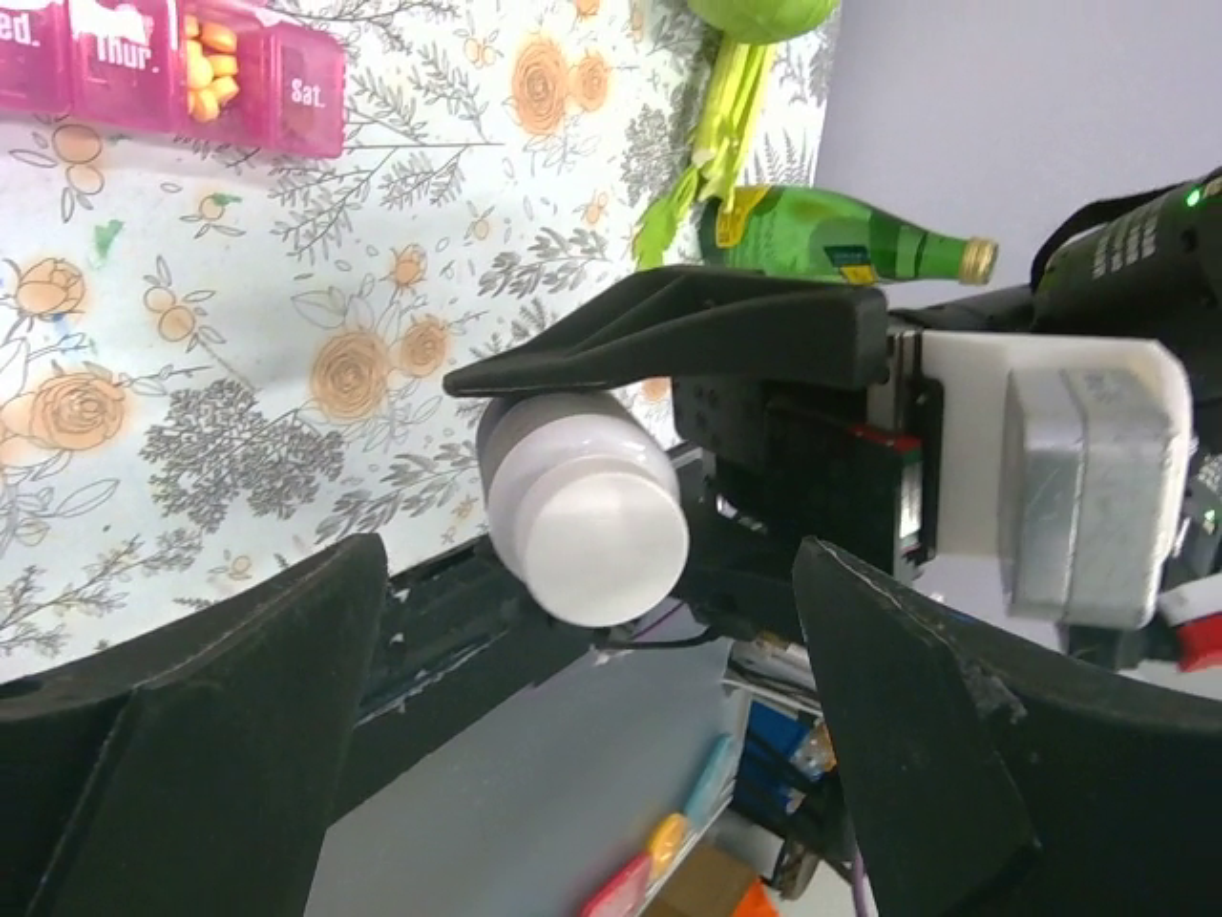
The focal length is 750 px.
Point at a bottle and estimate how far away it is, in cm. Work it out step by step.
Pixel: (787, 230)
Edges: (702, 221), (996, 254)
Apparent span = √((996 − 702)² + (254 − 221)²) = 296 px
Actual span ≈ 18.7 cm
Distance from the camera = focal length × actual span ÷ apparent span = 750 × 18.7 ÷ 296 = 47.4 cm
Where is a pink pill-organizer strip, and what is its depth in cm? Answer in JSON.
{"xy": [104, 62], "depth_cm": 20.2}
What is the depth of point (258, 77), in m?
0.240
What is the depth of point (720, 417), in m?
0.239
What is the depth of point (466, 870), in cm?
52.0
